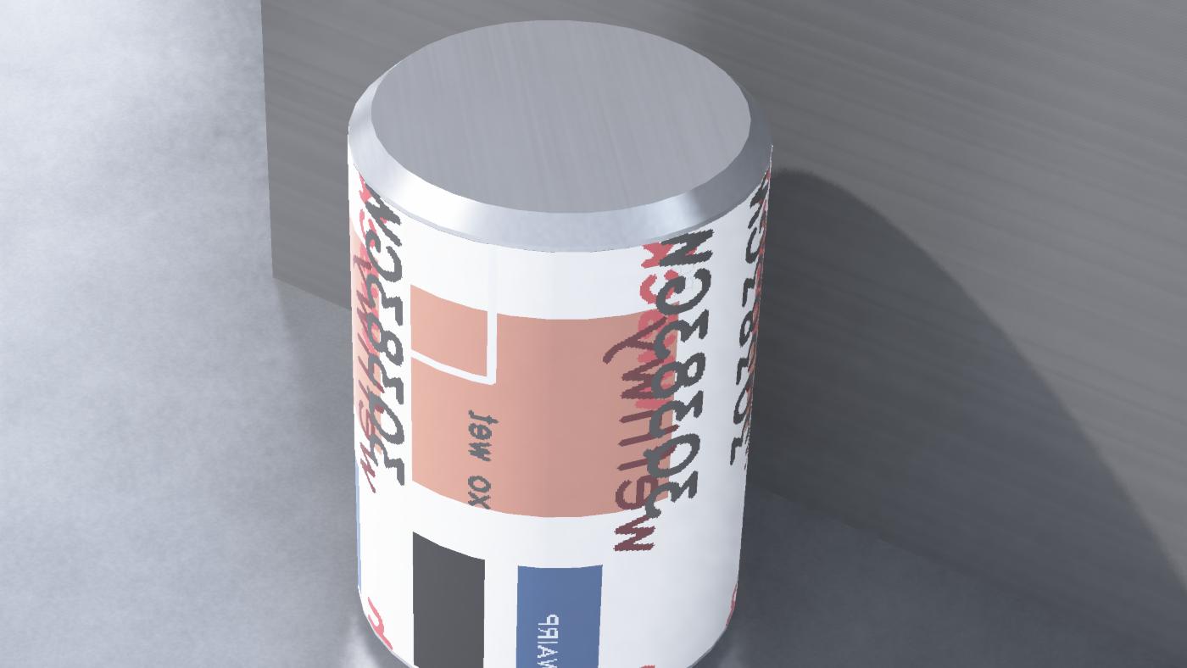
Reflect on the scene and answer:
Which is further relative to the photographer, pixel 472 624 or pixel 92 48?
pixel 92 48

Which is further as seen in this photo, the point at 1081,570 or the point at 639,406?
the point at 1081,570

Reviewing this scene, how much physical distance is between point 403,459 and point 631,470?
42 millimetres

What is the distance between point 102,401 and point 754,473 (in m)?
0.140

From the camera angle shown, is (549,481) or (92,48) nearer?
(549,481)

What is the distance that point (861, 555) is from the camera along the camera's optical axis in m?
0.552

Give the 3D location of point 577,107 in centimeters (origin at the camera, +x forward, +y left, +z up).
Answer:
(47.7, 0.3, 4.0)

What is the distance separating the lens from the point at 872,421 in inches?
21.35

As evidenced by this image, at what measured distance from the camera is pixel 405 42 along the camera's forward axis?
0.567 metres

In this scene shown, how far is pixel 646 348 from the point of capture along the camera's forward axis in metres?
0.463

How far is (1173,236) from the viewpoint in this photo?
0.481 metres

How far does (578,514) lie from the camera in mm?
480

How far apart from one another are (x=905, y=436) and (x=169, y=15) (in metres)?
0.277

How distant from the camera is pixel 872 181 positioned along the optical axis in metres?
0.514

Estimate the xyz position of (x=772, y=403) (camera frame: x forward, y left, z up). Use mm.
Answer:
(555, -36, -14)

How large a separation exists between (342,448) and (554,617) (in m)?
0.098

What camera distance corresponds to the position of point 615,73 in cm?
48.7

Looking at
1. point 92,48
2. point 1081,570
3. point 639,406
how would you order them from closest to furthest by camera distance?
point 639,406 → point 1081,570 → point 92,48

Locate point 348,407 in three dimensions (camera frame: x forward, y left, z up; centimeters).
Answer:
(58.7, 5.3, -1.6)

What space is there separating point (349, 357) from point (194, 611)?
0.293ft

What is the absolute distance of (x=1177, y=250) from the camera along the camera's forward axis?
0.482 m

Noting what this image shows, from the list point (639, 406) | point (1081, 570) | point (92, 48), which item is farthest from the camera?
point (92, 48)

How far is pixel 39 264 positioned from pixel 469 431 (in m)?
0.191
